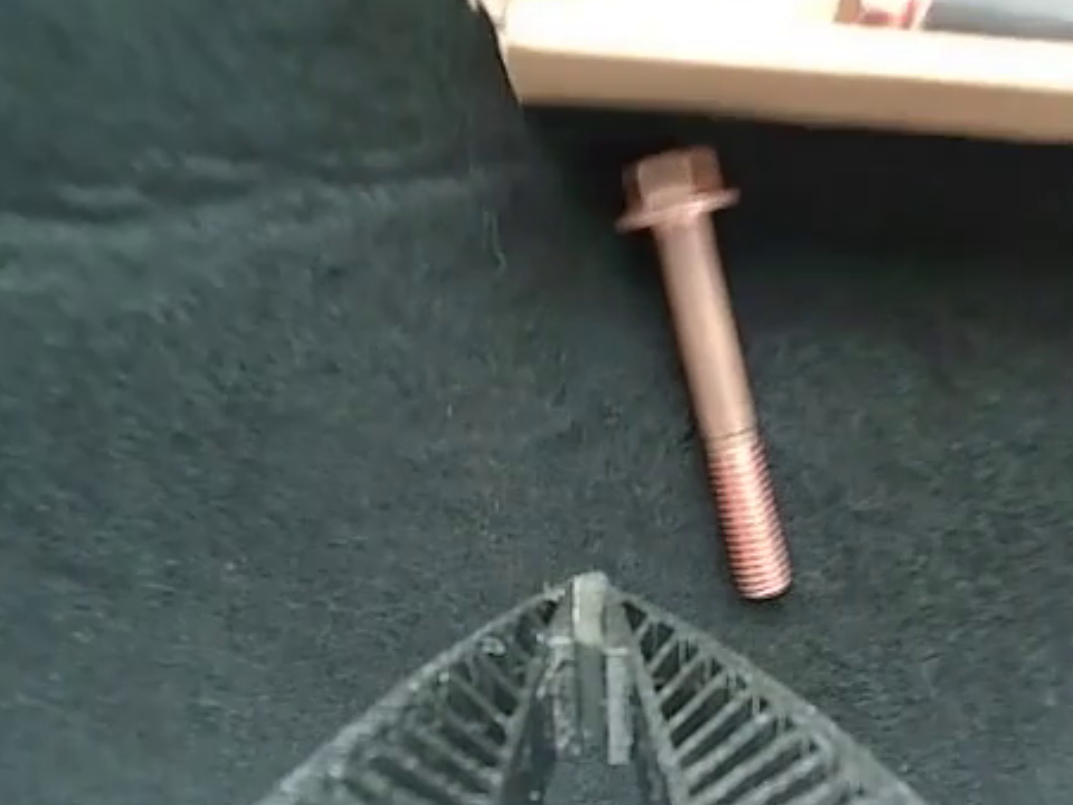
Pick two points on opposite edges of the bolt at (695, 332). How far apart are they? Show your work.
True size ~ 7.0 cm
Endpoints: (669, 153), (731, 581)
Size in the image = sqrt((731 - 669)**2 + (581 - 153)**2) = 432 px
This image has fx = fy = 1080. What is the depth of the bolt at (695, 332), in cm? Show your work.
Distance from the camera = focal length * true size / size in the image = 1080 * 7.0 / 432 = 17.5 cm
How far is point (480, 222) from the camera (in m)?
0.174
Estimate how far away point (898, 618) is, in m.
0.183
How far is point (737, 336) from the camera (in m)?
0.174
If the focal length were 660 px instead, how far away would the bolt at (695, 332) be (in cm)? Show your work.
Distance from the camera = focal length * true size / size in the image = 660 * 7.0 / 432 = 10.7 cm
